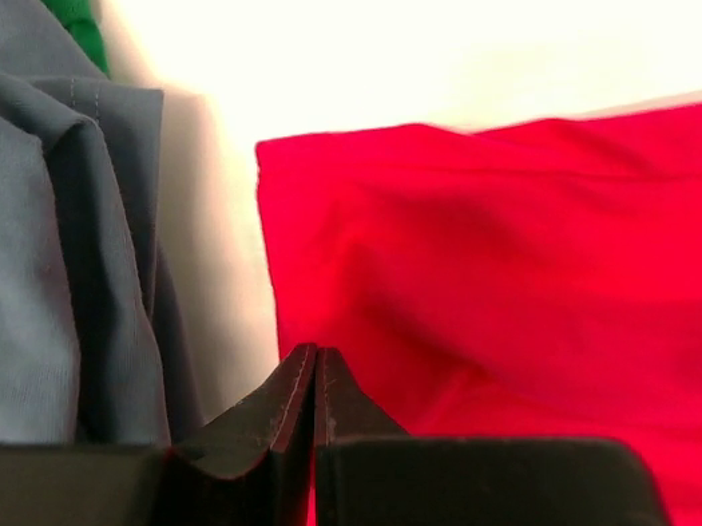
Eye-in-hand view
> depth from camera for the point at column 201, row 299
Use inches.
Roughly 6.8 in.
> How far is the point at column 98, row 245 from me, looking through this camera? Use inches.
Roughly 4.7 in.
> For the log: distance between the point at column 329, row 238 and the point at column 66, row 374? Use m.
Roughly 0.078 m.
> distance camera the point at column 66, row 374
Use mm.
Roughly 106 mm.
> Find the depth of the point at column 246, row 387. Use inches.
Roughly 6.9 in.
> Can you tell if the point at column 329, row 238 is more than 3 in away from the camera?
Yes.
